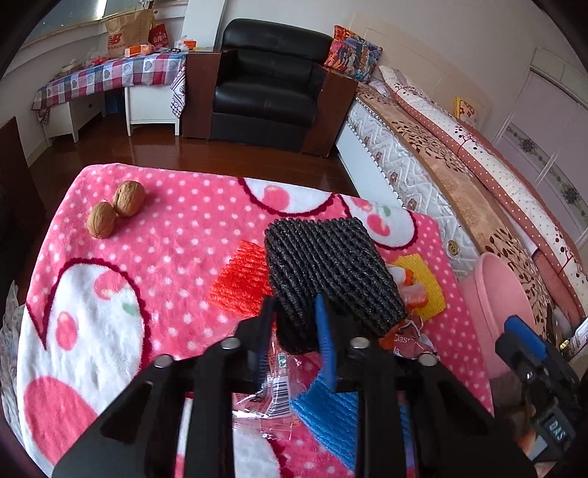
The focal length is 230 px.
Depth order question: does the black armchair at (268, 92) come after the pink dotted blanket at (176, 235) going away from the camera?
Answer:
Yes
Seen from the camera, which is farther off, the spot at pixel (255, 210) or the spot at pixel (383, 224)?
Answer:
The spot at pixel (383, 224)
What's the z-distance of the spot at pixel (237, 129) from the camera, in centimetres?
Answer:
Roughly 111.6 cm
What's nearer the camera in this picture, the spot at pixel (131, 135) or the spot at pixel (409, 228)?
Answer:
The spot at pixel (409, 228)
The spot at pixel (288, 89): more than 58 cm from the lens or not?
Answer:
Yes
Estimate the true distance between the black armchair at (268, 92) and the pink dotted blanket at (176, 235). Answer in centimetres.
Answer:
Roughly 113.0 cm
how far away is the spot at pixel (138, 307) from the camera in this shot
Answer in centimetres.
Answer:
Roughly 14.2 cm
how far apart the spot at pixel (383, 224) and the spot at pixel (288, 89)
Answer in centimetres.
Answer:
Roughly 117.8 cm
